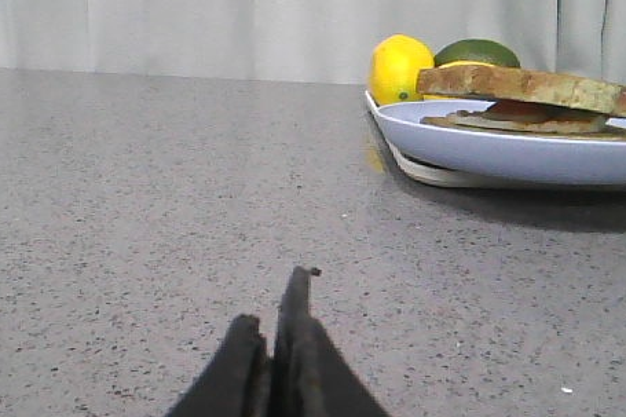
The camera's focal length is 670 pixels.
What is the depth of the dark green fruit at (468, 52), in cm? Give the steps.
True size ≈ 7.0 cm
Endpoints: (438, 52), (513, 52)
Size in the image = 513 - 438 = 75 px
Distance = focal length × true size / size in the image = 670 × 7.0 / 75 = 62.5 cm
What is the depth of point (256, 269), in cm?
34.4
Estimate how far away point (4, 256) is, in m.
0.35
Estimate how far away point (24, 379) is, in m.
0.25
